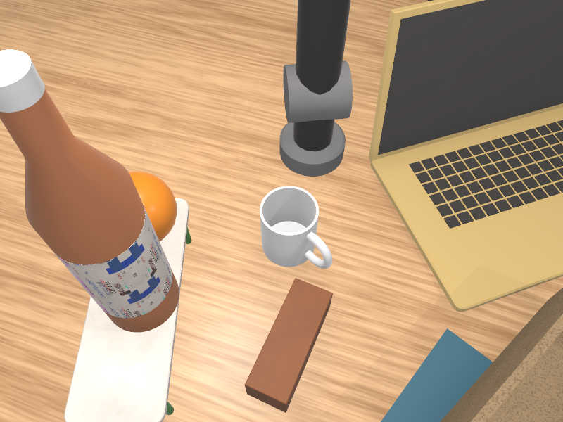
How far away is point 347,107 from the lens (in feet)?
1.859

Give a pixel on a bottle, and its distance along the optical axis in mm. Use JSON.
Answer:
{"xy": [86, 206], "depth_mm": 311}

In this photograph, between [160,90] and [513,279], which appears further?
[160,90]

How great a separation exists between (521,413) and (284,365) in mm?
252

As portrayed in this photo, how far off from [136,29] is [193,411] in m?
0.662

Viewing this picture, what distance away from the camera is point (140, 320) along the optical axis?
451 millimetres

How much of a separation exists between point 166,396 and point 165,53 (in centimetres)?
58.4

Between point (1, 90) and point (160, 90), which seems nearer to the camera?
point (1, 90)

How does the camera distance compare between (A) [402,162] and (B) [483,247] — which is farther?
(A) [402,162]

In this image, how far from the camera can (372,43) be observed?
82.2 cm

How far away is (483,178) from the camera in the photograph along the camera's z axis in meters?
0.644

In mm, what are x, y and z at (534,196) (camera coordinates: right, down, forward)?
(337, -19, 627)

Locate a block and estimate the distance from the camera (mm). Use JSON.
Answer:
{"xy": [288, 345], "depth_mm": 486}

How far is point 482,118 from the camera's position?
26.52 inches

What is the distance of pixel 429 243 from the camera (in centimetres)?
58.8

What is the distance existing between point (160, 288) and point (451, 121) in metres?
0.457

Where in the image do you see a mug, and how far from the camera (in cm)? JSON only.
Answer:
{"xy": [291, 218], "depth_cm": 60.9}

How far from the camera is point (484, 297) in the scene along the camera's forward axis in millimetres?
548

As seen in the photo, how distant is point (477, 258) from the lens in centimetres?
57.6

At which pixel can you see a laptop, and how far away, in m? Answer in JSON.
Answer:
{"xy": [476, 141], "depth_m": 0.681}

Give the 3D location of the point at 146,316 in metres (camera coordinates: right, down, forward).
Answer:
(-0.129, 0.100, 0.448)
